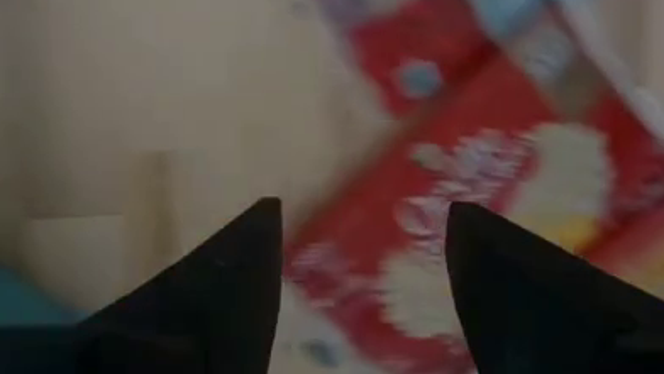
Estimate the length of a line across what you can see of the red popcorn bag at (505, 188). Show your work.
Physical size ≈ 15.2 cm
Opposite edges: (346, 335), (613, 90)
Apparent size = √((613 − 346)² + (335 − 90)²) = 362 px
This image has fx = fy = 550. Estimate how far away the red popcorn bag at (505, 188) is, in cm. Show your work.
Depth = focal length × physical size / apparent size = 550 × 15.2 / 362 = 23.1 cm
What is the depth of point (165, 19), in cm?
20.7
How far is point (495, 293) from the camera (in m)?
0.083
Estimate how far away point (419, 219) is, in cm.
22.6
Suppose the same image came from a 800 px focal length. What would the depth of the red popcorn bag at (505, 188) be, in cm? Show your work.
Depth = focal length × physical size / apparent size = 800 × 15.2 / 362 = 33.6 cm
